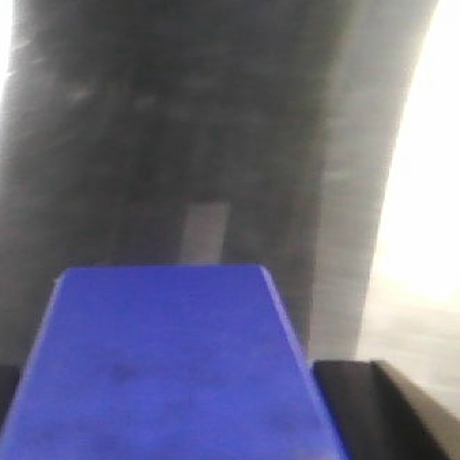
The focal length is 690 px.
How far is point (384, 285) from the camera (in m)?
0.226
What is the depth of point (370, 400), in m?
0.098
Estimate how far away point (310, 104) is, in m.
0.231
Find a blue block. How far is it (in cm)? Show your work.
Pixel: (168, 450)
Edges: (6, 422), (331, 422)
Size in pixels = 331 - 6 = 325 px
True size: about 3.9 cm
Distance = focal length * true size / size in pixels = 690 * 3.9 / 325 = 8.3 cm
